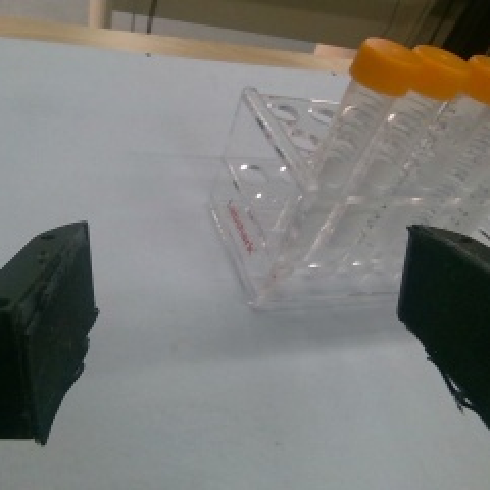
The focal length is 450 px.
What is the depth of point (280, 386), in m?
0.186
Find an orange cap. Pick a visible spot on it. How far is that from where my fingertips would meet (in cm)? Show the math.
Where the fingertips would meet: at (241, 253), depth ~ 11.2 cm
Orange cap: at (386, 66), depth ~ 14.0 cm
Ahead = object depth - fingertip depth = 14.0 - 11.2 = 2.8 cm
Right of the fingertips ~ 4.9 cm
Down from the fingertips ~ -5.9 cm
Distance = sqrt(ahead**2 + right**2 + down**2) = sqrt(2.8**2 + 4.9**2 + (-5.9)**2) = 8.2 cm
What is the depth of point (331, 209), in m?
0.178
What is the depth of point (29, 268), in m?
0.076
